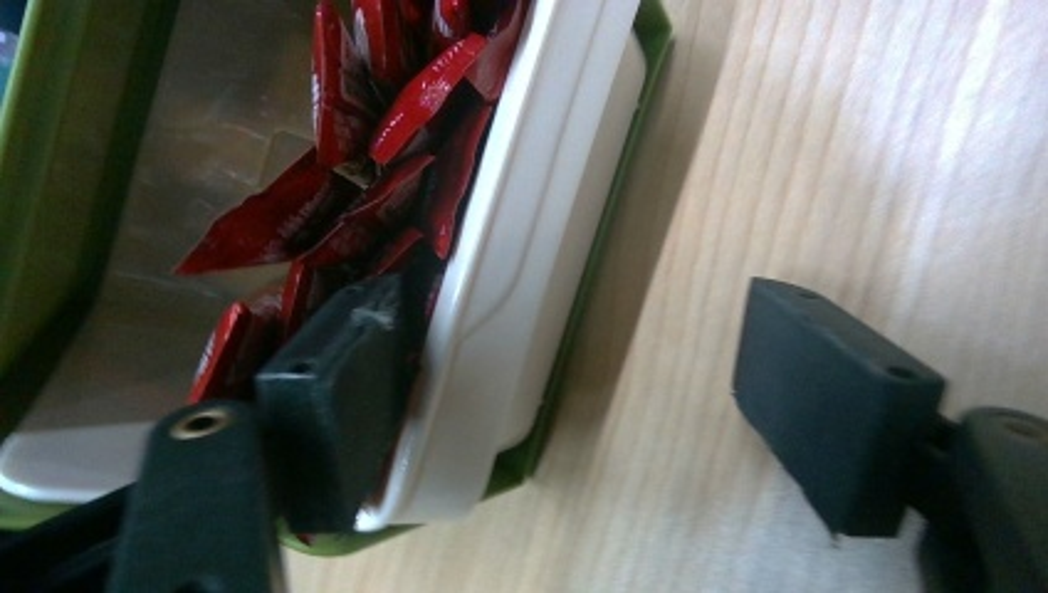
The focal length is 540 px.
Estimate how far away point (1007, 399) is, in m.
0.081
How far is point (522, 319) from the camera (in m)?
0.108
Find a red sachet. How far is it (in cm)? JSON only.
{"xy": [283, 218], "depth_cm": 8.6}
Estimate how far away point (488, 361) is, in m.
0.104
